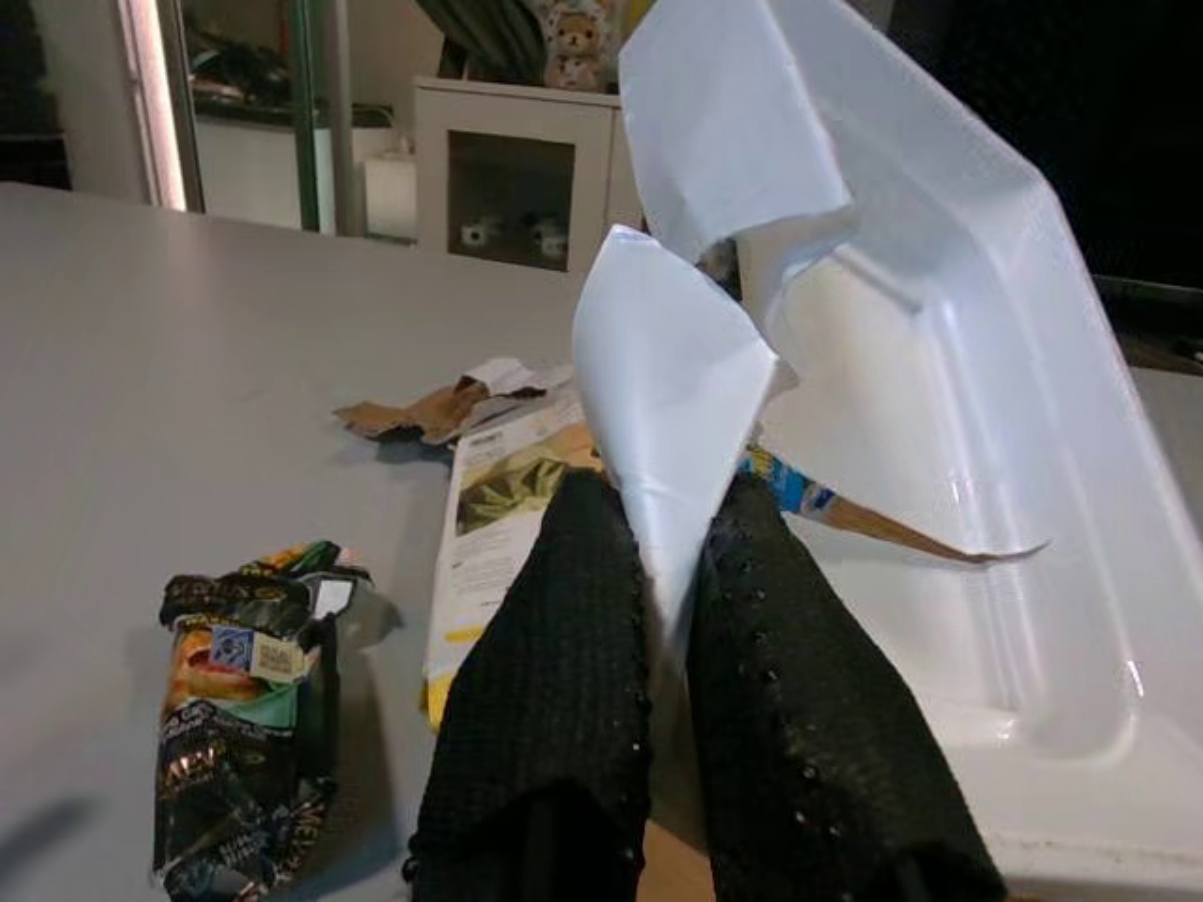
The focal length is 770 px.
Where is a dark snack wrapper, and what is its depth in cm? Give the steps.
Pixel: (249, 724)
Edges: (161, 718), (337, 724)
Apparent size = √((337 − 161)² + (724 − 718)²) = 176 px
Physical size ≈ 4.5 cm
Depth = focal length × physical size / apparent size = 770 × 4.5 / 176 = 19.7 cm
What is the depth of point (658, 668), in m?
0.073
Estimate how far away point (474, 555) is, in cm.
26.7
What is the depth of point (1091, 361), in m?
0.178
